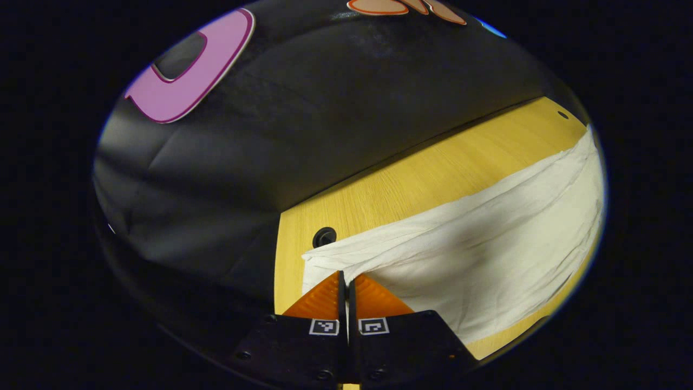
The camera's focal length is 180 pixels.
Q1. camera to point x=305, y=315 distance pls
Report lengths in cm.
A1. 7.9

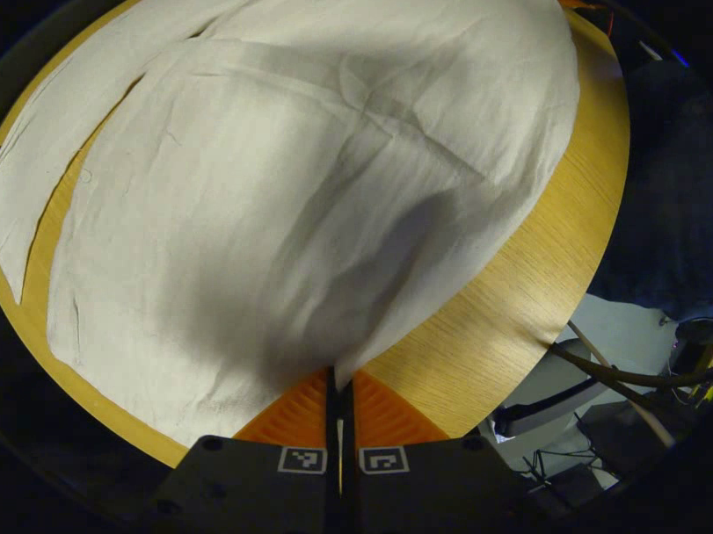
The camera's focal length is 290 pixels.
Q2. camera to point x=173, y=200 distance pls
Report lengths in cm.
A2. 11.9

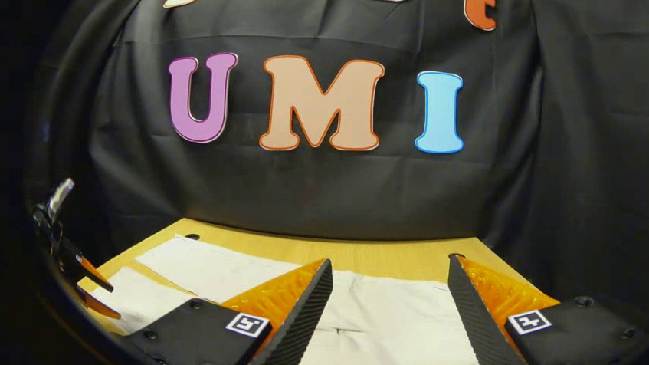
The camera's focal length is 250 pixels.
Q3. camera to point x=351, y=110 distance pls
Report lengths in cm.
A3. 62.8

